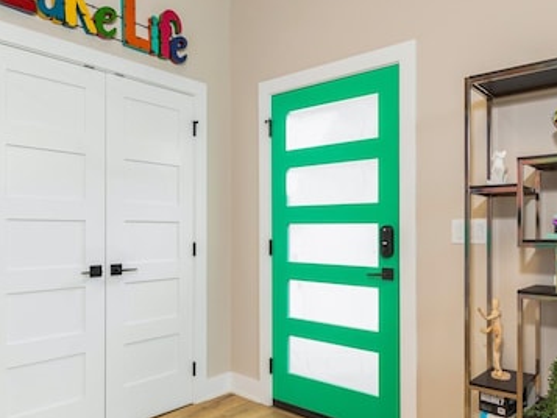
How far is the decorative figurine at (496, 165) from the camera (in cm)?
206.6
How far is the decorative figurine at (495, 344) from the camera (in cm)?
212.5
